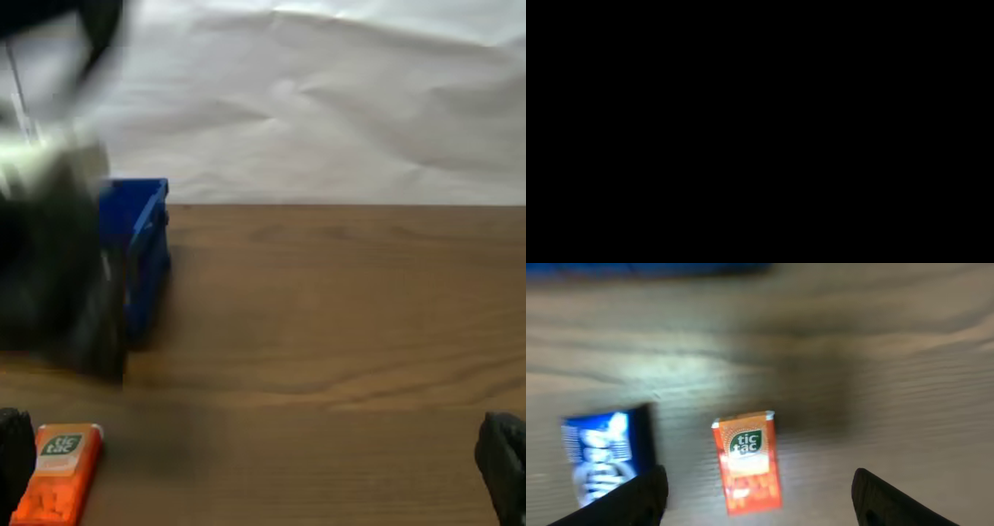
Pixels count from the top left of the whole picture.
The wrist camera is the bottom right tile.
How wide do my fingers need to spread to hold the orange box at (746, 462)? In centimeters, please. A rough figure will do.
4 centimeters
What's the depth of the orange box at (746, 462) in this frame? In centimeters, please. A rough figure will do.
16 centimeters
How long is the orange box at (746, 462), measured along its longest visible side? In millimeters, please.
69 millimeters
